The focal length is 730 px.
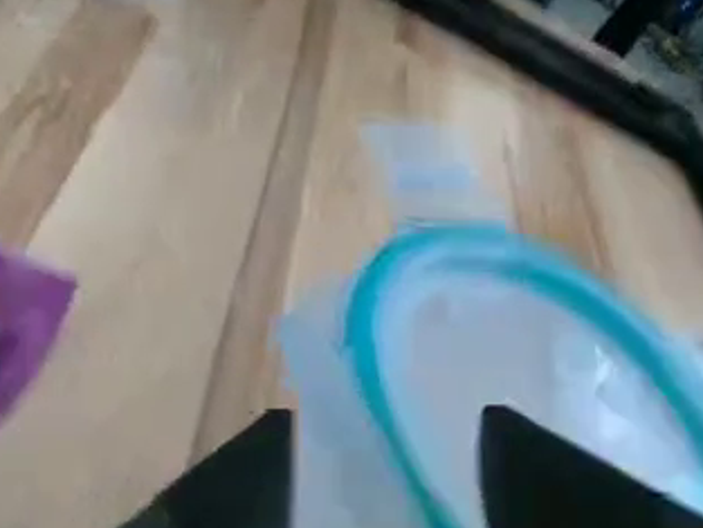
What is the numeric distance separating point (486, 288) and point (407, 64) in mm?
207

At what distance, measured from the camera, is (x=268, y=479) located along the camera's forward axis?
8.0 centimetres

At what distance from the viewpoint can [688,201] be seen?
0.588 metres

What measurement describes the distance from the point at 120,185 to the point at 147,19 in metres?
0.128

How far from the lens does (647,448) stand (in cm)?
31.2

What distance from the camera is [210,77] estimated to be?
1.163 ft

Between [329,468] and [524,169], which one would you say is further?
[524,169]

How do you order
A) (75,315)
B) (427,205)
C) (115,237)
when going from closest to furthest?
1. (75,315)
2. (115,237)
3. (427,205)

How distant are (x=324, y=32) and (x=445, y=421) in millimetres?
277

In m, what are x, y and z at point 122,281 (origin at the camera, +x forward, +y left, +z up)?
(0.240, 0.076, -0.006)

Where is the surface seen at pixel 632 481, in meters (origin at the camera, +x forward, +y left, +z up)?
(0.078, -0.030, -0.024)

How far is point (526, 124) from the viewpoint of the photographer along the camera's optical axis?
521 millimetres

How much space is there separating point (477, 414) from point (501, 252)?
0.088 metres

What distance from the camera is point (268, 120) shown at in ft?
1.169

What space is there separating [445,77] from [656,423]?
273mm

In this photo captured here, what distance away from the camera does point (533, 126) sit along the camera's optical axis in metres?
0.525

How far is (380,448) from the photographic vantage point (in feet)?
0.804

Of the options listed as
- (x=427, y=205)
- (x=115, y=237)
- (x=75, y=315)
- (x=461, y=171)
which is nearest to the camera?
(x=75, y=315)

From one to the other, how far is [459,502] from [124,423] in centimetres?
11.3

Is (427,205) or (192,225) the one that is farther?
(427,205)

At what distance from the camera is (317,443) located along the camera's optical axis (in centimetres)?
23.5

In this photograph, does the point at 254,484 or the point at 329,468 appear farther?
the point at 329,468

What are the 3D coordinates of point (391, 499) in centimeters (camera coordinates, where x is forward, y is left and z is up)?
(23.4, -1.3, -7.7)
